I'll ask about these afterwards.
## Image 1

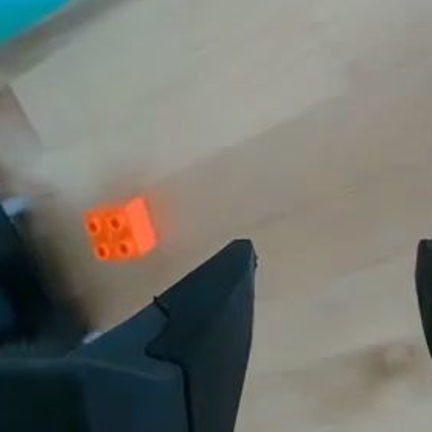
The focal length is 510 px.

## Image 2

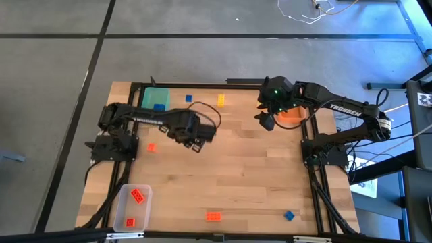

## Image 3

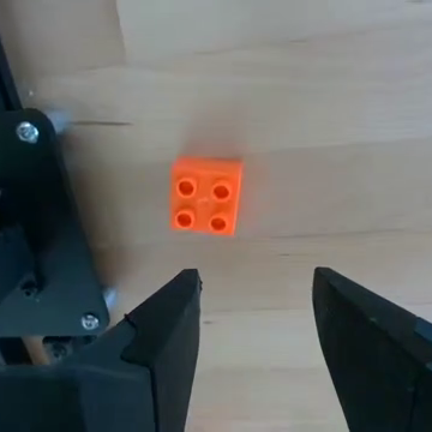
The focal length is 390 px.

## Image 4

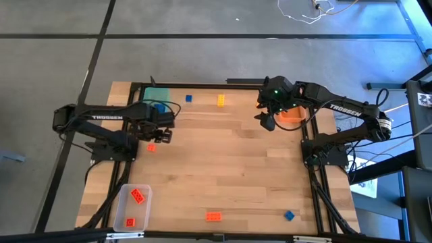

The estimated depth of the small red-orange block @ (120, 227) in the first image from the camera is 306 millimetres.
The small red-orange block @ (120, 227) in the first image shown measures 34 millimetres across.
